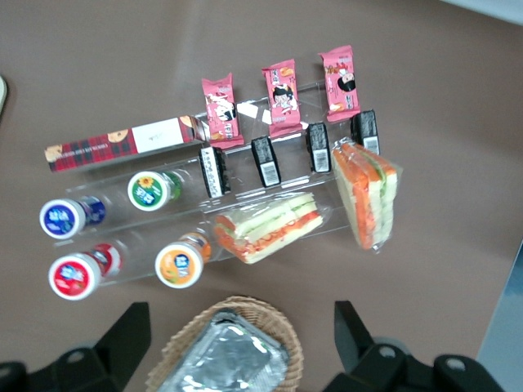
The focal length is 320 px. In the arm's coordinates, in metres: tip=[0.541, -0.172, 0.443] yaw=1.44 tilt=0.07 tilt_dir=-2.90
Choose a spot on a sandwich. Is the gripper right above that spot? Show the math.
Sandwich: at (257, 230)
Going straight down, the gripper lands at: (262, 229)
Error right in the image ≈ -0.007 m
Error up in the image ≈ 0.000 m
Image right, in the arm's axes = (cos(yaw), sin(yaw)) = (cos(1.44), sin(1.44)) = (0.130, 0.991)
Image up, in the arm's axes = (-sin(yaw), cos(yaw)) = (-0.991, 0.130)
Move = error right · image right + error up · image up = -0.007 · (0.130, 0.991) + 0.000 · (-0.991, 0.130) = (-0.001, -0.007) m
Target = tip + move = (0.541, -0.172) + (-0.001, -0.007) = (0.540, -0.179) m
Distance to move = √((-0.001)² + (-0.007)²) = 0.007 m
Lined up (within 0.02 m)? 0.007 < 0.02, so yes
